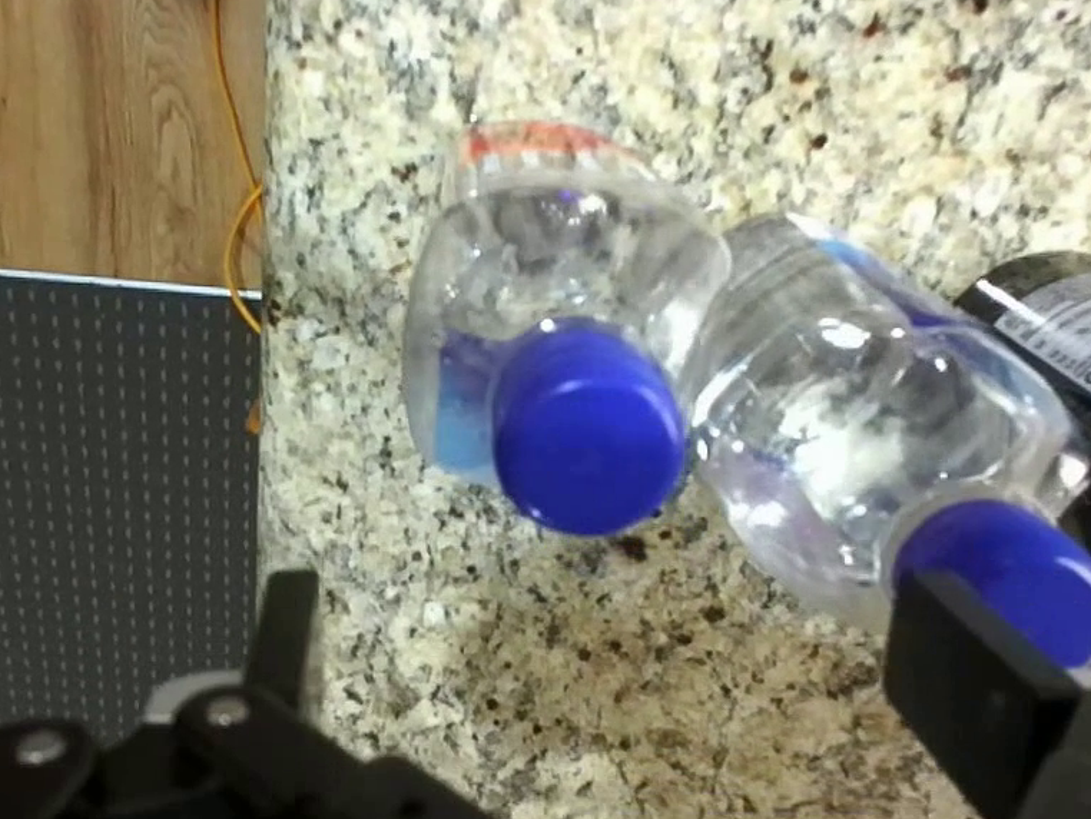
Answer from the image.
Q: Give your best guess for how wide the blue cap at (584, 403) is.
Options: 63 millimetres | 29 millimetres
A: 29 millimetres
